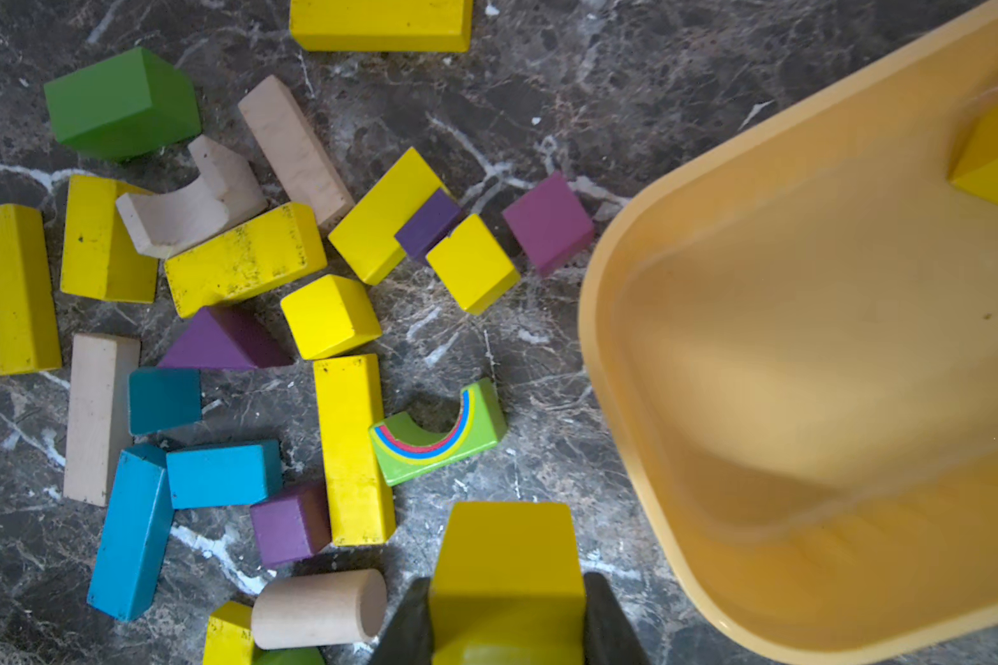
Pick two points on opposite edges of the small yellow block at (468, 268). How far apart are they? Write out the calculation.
Real span: about 3.0 cm
Edge pixels: (445, 286), (500, 246)
Span in the image = sqrt((500 - 445)^2 + (286 - 246)^2) = 68 px
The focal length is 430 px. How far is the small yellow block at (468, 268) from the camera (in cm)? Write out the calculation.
Distance = focal length * real span / span in the image = 430 * 3.0 / 68 = 19.0 cm
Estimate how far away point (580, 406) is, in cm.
21.6
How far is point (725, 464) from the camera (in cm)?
20.3
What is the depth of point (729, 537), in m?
0.198
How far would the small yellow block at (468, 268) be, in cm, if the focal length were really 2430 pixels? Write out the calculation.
Distance = focal length * real span / span in the image = 2430 * 3.0 / 68 = 107.2 cm
